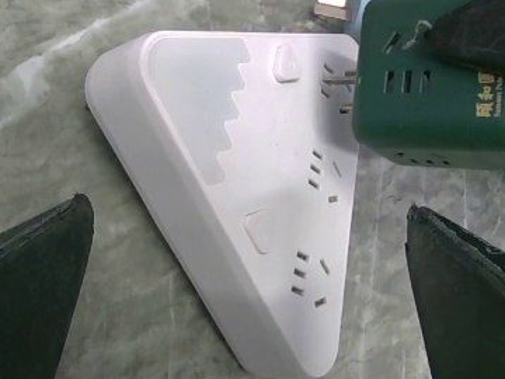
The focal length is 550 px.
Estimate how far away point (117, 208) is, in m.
0.199
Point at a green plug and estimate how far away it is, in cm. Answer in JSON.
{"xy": [428, 111], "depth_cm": 18.0}
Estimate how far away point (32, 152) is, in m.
0.186
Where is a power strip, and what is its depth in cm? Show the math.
Location: (225, 125)
Edge pixels: (221, 32), (221, 330)
Span in the image = 330 - 32 = 298 px
Real span: about 10.5 cm
Distance from the camera = focal length * real span / span in the image = 550 * 10.5 / 298 = 19.4 cm
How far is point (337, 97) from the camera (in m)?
0.233
